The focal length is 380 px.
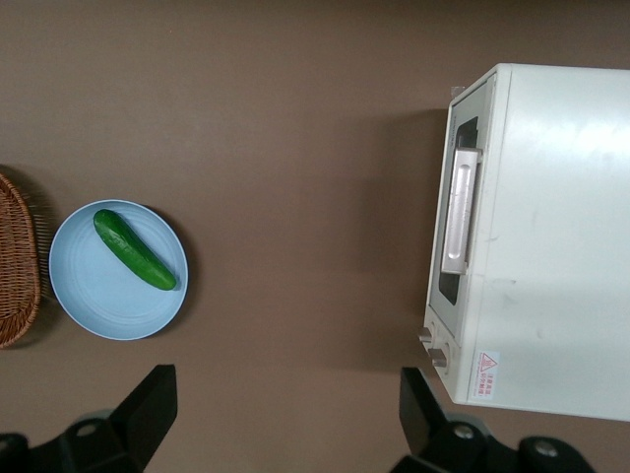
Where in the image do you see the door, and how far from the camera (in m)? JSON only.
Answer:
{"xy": [451, 247], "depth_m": 0.410}

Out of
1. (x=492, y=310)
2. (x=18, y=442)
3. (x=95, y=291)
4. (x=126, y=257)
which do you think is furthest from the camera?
(x=95, y=291)

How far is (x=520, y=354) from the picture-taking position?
0.399 metres

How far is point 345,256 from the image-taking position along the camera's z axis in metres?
0.597

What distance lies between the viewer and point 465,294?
1.325 ft

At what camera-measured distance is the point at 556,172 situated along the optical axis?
1.243 ft

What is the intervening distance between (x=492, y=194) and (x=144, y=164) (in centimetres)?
50.0

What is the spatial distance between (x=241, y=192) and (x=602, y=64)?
56.8cm

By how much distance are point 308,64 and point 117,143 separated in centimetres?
32.0

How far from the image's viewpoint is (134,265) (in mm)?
559

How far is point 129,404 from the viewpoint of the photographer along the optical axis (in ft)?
0.364

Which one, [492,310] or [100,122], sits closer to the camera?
[492,310]

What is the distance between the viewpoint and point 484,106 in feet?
1.310

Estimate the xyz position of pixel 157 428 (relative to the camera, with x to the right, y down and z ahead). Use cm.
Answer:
(-5.3, 6.3, 12.4)

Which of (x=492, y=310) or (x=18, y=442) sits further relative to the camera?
(x=492, y=310)

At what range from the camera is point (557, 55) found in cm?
55.1

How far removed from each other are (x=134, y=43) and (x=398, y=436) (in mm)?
750

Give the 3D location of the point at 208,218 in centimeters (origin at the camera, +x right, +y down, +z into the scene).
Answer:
(-17.5, -3.0, 59.7)
